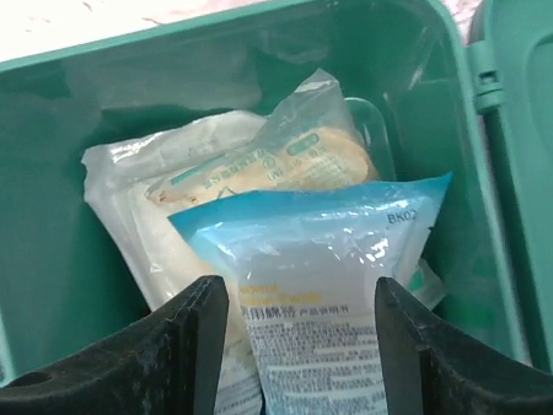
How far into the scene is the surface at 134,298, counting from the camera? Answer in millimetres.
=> 242 mm
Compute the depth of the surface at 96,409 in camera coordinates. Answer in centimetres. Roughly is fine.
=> 6 cm
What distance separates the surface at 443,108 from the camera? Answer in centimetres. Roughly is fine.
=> 16 cm
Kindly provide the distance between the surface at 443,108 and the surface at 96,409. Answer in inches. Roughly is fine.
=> 5 in
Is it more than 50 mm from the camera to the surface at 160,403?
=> yep
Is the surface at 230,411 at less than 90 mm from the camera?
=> nope
